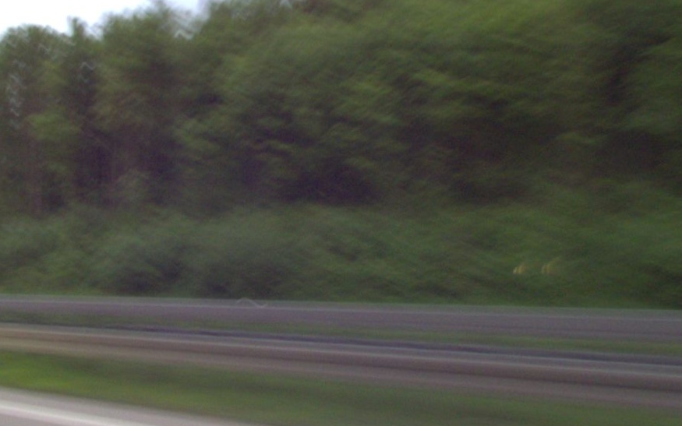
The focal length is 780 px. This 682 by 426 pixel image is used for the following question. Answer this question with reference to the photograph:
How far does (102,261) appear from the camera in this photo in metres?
45.7

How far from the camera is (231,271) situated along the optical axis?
3969 cm

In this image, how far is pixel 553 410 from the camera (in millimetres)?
7671

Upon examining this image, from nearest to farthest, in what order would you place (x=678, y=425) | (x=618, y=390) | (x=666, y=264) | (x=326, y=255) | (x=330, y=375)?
(x=618, y=390) → (x=678, y=425) → (x=330, y=375) → (x=666, y=264) → (x=326, y=255)

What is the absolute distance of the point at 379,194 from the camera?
4797 cm

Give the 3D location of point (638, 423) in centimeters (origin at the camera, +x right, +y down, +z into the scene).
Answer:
(249, 176, 721)

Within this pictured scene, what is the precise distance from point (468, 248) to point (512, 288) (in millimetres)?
3308

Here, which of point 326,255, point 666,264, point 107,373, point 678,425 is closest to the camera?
point 678,425

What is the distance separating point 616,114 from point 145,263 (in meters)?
26.3

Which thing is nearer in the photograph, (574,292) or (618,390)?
(618,390)

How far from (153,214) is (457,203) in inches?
874

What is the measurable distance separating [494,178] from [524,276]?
8.08m

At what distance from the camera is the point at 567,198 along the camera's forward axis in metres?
34.4

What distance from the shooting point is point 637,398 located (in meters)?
6.45

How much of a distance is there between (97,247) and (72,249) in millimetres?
1926

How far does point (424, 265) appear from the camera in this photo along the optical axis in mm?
35041

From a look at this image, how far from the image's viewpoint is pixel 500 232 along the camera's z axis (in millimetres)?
35543

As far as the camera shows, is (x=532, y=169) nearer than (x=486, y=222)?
No

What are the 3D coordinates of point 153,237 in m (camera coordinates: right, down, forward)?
(-10.73, 1.34, 43.66)

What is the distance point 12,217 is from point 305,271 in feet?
113

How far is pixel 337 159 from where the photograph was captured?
46.7 metres

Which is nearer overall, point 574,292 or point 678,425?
point 678,425

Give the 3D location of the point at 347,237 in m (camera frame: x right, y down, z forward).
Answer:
(0.18, 1.20, 39.21)
